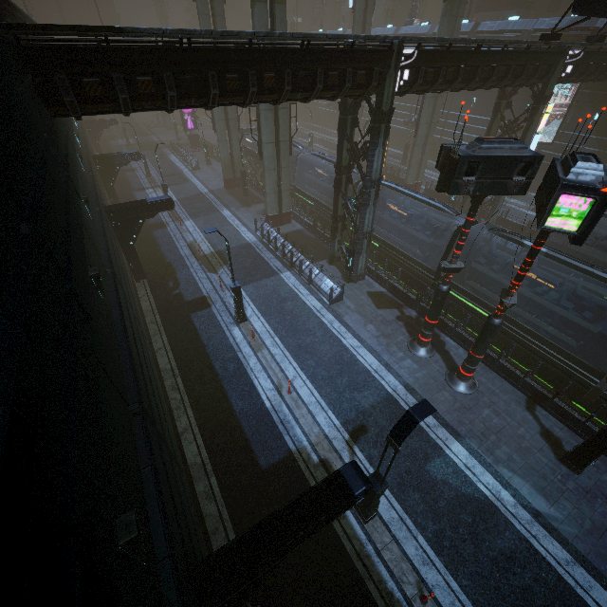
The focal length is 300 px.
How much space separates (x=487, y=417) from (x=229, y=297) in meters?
14.6

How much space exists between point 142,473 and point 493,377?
48.3 ft

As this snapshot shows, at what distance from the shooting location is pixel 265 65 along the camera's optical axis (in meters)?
10.2

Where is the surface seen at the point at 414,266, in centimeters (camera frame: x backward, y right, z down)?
(-1852, 680, -223)

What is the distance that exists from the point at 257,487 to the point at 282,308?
9.54 metres

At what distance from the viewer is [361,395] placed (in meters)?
13.4

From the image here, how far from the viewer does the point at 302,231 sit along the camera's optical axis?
25.4 m

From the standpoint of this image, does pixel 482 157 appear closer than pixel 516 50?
Yes

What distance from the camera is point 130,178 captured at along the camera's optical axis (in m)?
35.3

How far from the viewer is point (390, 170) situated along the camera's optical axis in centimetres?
3856

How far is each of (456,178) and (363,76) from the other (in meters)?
6.08

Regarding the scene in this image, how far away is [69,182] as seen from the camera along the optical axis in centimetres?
797

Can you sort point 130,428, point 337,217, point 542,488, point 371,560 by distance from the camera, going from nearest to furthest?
point 130,428 < point 371,560 < point 542,488 < point 337,217

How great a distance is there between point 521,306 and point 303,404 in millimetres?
12227

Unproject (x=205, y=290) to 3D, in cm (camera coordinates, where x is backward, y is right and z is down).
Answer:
(-1916, -620, -81)

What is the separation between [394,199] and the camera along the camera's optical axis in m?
31.0

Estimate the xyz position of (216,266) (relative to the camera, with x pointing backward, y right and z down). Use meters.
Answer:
(-21.27, -6.08, -2.56)

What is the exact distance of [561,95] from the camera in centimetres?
2827

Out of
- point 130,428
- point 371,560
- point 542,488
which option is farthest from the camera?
point 542,488

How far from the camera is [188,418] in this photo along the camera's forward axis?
12.5 meters

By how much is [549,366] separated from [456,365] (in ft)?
12.4

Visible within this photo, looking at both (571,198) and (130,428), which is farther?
(571,198)

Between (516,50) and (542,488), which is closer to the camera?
(542,488)
